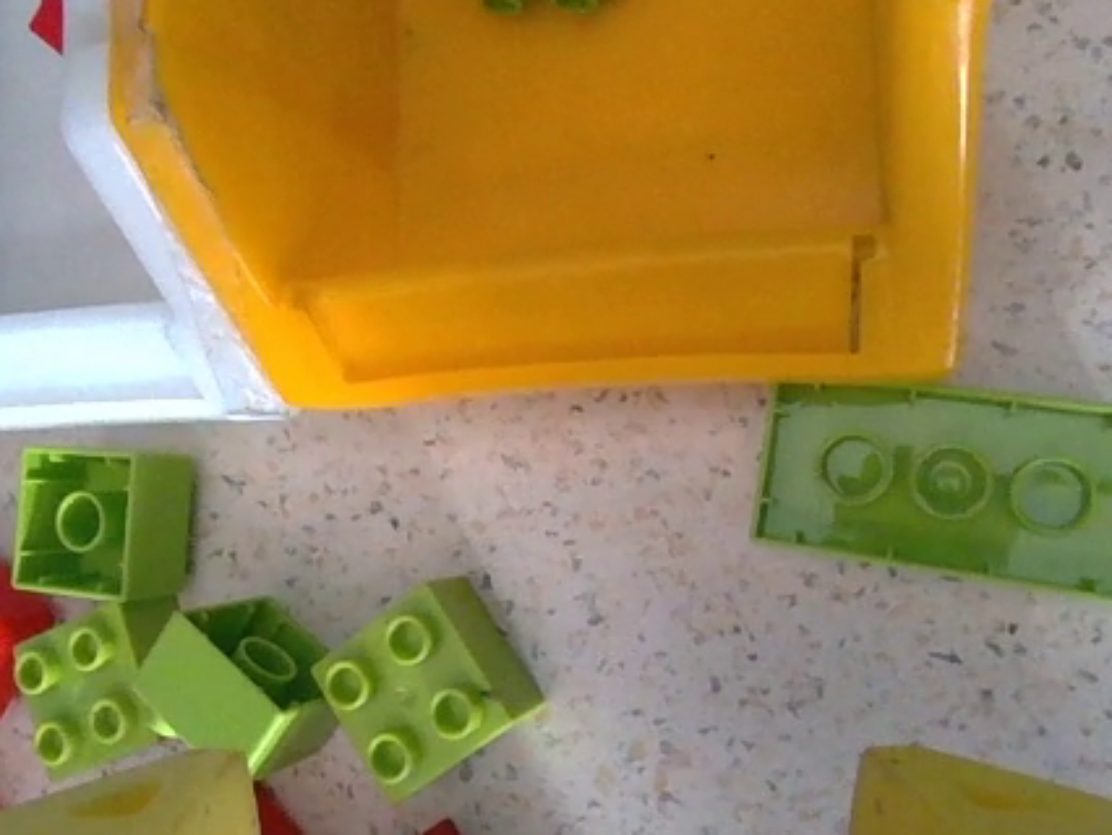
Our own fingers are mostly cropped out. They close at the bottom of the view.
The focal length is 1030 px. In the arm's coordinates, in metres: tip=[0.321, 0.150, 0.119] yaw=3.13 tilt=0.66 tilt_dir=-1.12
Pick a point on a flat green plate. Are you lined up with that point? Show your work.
Flat green plate: pixel (967, 486)
Where the gripper would land if lowered vertically: (736, 665)
Error right in the picture ≈ 0.043 m
Error up in the picture ≈ 0.031 m
Picture right, in the arm's axes = (cos(yaw), sin(yaw)) = (cos(3.13), sin(3.13)) = (-1.000, 0.012)
Picture up, in the arm's axes = (-sin(yaw), cos(yaw)) = (-0.012, -1.000)
Move = error right × picture right + error up × picture up = 0.043 × (-1.000, 0.012) + 0.031 × (-0.012, -1.000) = (-0.043, -0.030) m
Goal = tip + move = (0.321, 0.150) + (-0.043, -0.030) = (0.278, 0.120) m
Length of the move = √((-0.043)² + (-0.030)²) = 0.052 m
Lined up (within 0.02 m)? 0.052 ≥ 0.02, so no
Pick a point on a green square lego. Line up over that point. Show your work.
Green square lego: pixel (432, 682)
Where the gripper would land if lowered vertically: (736, 665)
Error right in the picture ≈ -0.054 m
Error up in the picture ≈ -0.003 m
Picture right, in the arm's axes = (cos(yaw), sin(yaw)) = (cos(3.13), sin(3.13)) = (-1.000, 0.012)
Picture up, in the arm's axes = (-sin(yaw), cos(yaw)) = (-0.012, -1.000)
Move = error right × picture right + error up × picture up = -0.054 × (-1.000, 0.012) + (-0.003) × (-0.012, -1.000) = (0.054, 0.002) m
Goal = tip + move = (0.321, 0.150) + (0.054, 0.002) = (0.375, 0.152) m
Length of the move = √(0.054² + 0.002²) = 0.054 m
Lined up before moving (within 0.02 m)? 0.054 ≥ 0.02, so no
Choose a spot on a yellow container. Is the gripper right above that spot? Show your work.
Yellow container: pixel (559, 129)
Where the gripper would land if lowered vertically: (736, 665)
Error right in the picture ≈ -0.030 m
Error up in the picture ≈ 0.108 m
Picture right, in the arm's axes = (cos(yaw), sin(yaw)) = (cos(3.13), sin(3.13)) = (-1.000, 0.012)
Picture up, in the arm's axes = (-sin(yaw), cos(yaw)) = (-0.012, -1.000)
Move = error right × picture right + error up × picture up = -0.030 × (-1.000, 0.012) + 0.108 × (-0.012, -1.000) = (0.029, -0.108) m
Goal = tip + move = (0.321, 0.150) + (0.029, -0.108) = (0.350, 0.042) m
Length of the move = √(0.029² + (-0.108)²) = 0.112 m
Lined up (within 0.02 m)? 0.112 ≥ 0.02, so no
